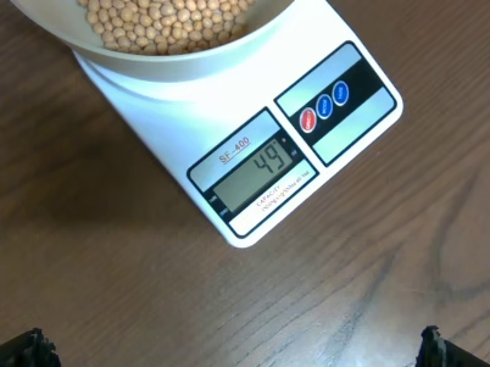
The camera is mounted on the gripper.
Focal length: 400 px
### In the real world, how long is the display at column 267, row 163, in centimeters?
5.1 centimeters

